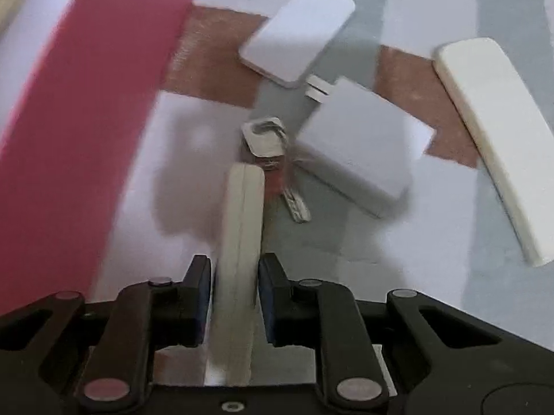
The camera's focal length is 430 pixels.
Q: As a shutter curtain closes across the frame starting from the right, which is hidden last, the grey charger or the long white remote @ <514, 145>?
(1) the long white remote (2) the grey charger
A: 2
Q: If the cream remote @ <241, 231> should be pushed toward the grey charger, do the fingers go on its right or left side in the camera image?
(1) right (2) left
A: 2
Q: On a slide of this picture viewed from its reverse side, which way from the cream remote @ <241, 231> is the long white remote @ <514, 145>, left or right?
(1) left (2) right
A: 1
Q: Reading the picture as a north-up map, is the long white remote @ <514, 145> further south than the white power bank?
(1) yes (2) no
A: 1
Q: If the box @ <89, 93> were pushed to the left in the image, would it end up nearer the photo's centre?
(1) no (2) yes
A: 1
